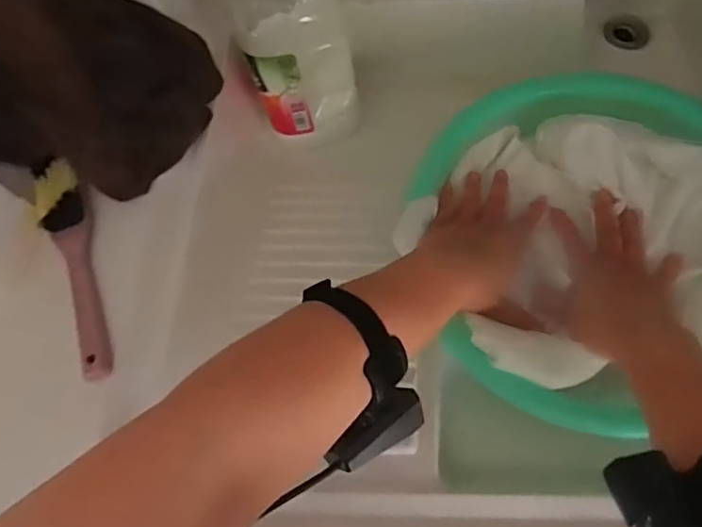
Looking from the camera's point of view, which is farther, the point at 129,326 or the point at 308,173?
the point at 308,173

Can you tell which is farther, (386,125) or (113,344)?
(386,125)

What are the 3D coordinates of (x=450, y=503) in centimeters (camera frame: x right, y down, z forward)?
(7.9, 18.6, 46.3)

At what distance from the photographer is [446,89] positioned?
0.706 meters

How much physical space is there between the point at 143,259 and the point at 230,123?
187mm

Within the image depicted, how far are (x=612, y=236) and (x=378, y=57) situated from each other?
0.350 m

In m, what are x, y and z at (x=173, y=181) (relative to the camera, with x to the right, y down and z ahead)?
(-0.171, -0.081, 0.571)

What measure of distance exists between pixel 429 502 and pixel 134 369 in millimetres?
264

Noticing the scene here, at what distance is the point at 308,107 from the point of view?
0.631 m

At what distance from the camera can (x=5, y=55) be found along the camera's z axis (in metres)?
0.503

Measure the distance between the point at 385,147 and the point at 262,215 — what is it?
0.221 m

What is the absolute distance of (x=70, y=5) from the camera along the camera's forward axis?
19.48 inches

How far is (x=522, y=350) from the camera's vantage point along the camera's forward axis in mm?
464

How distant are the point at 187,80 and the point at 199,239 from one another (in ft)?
0.518

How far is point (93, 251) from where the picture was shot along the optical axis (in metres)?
0.536

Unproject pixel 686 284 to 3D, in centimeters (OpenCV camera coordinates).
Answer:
(31.3, 1.9, 51.6)

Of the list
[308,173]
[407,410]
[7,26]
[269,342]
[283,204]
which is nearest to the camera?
[269,342]

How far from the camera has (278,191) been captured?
2.138 feet

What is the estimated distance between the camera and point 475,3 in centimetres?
65.1

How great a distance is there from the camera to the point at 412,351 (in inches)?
16.06

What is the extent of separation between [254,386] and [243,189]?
338 millimetres

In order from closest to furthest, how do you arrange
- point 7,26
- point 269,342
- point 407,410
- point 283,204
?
point 269,342 → point 407,410 → point 7,26 → point 283,204

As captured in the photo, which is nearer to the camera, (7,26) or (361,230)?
(7,26)
